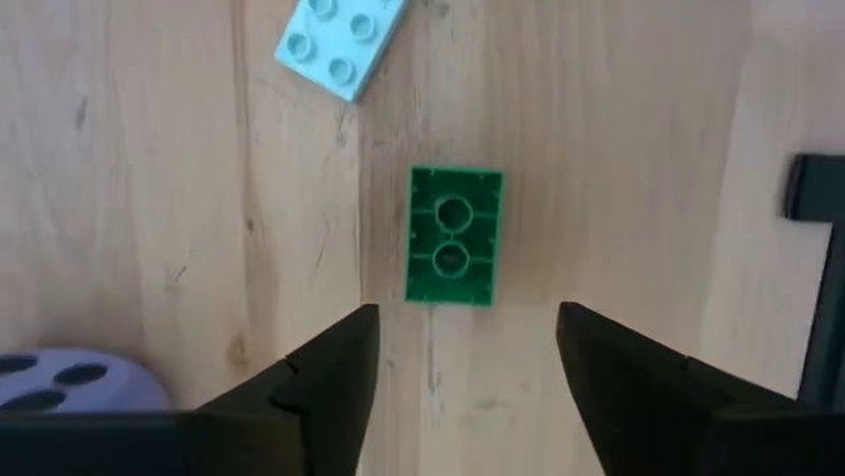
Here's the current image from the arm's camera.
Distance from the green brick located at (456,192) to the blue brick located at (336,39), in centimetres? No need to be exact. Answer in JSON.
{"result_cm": 7}

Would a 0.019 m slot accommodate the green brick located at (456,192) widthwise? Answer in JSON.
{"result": false}

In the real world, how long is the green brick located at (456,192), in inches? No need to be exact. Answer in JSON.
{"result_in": 2}

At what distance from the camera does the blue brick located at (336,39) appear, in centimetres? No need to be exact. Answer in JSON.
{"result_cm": 15}

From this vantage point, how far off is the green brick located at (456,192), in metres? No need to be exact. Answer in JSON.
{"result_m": 0.14}

